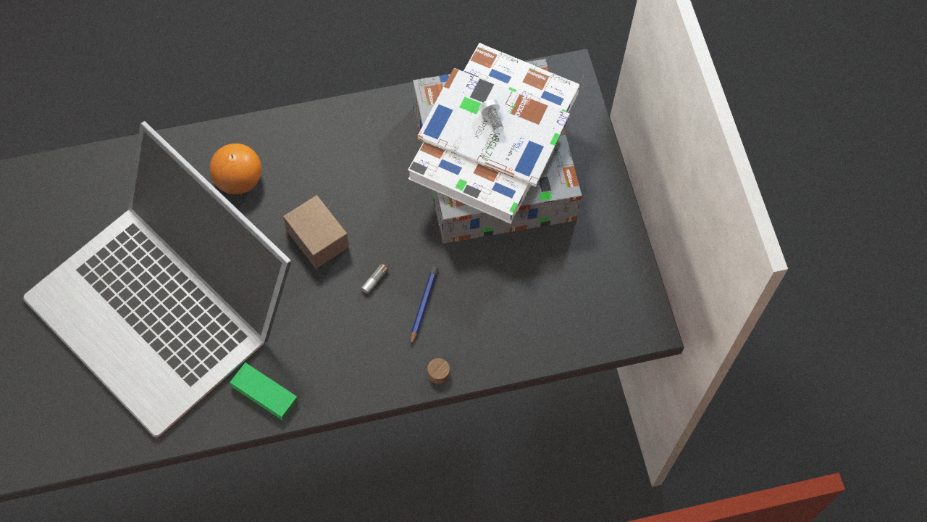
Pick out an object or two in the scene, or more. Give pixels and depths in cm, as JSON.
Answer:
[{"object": "laptop", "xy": [166, 291], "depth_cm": 202.6}, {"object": "pencil", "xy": [424, 303], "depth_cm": 203.1}]

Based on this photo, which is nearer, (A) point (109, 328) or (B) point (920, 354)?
(A) point (109, 328)

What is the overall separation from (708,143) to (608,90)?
1238 mm

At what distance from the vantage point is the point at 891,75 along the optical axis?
10.493 ft

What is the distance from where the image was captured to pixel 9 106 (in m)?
3.112

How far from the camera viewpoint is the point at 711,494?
277.0 centimetres

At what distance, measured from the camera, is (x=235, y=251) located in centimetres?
193.1

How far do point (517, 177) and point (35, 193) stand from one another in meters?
0.752

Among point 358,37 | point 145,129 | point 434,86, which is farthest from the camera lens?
point 358,37

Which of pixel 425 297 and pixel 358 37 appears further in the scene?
pixel 358 37

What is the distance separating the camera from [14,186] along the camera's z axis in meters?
2.108

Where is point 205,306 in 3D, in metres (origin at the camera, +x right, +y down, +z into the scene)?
(-0.385, 0.068, 2.018)

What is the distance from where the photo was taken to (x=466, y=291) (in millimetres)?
2051

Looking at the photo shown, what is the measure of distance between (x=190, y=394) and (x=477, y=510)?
3.101 ft

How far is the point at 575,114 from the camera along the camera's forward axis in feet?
7.163

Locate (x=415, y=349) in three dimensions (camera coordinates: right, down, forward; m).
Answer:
(-0.072, 0.131, 2.011)

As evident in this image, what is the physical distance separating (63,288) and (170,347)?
0.631 feet

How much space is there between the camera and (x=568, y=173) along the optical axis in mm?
2043
